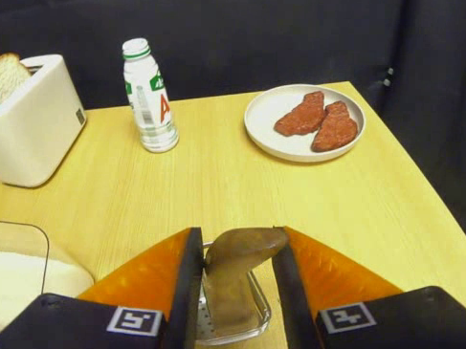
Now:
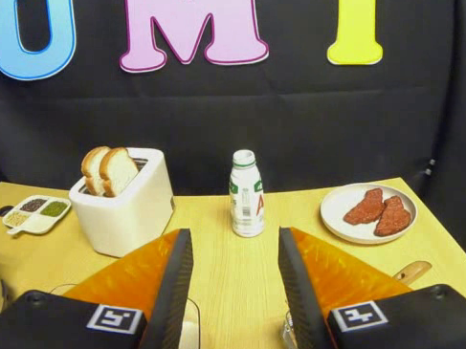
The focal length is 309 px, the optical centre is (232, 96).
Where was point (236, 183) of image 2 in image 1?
[129, 80]
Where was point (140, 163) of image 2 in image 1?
[33, 70]
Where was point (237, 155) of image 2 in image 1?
[128, 44]
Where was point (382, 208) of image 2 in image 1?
[322, 116]
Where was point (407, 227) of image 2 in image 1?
[352, 140]
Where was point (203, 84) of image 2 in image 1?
out of view
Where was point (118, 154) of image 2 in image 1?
[4, 60]
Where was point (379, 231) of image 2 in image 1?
[317, 145]
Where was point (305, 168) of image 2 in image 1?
[238, 75]
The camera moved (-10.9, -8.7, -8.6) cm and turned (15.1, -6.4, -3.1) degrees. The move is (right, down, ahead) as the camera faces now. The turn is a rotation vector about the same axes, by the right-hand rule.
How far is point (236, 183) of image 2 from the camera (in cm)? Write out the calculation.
Match in image 1: (129, 80)
Lens distortion: too large to triangulate
Depth by eye ≈ 52.0 cm
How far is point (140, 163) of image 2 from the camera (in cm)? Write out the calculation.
Match in image 1: (33, 70)
Lens distortion: too large to triangulate
Depth by eye ≈ 58.0 cm
